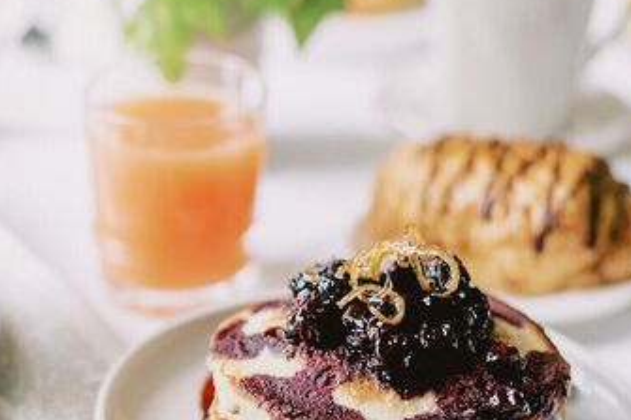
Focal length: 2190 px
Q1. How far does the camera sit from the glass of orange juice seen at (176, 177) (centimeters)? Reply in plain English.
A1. From the viewpoint of this photo, the glass of orange juice seen at (176, 177) is 87.5 cm away.

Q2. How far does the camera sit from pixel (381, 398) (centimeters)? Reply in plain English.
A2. From the viewpoint of this photo, pixel (381, 398) is 68.8 cm away.

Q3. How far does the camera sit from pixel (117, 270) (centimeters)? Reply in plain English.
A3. From the viewpoint of this photo, pixel (117, 270) is 89.4 cm away.

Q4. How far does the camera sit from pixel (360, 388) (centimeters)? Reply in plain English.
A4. From the viewpoint of this photo, pixel (360, 388) is 69.0 cm away.

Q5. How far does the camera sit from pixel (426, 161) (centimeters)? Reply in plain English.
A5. From the viewpoint of this photo, pixel (426, 161) is 88.7 cm away.

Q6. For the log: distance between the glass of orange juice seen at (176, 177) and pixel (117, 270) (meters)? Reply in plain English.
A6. The vector from the glass of orange juice seen at (176, 177) to pixel (117, 270) has a length of 0.047 m.

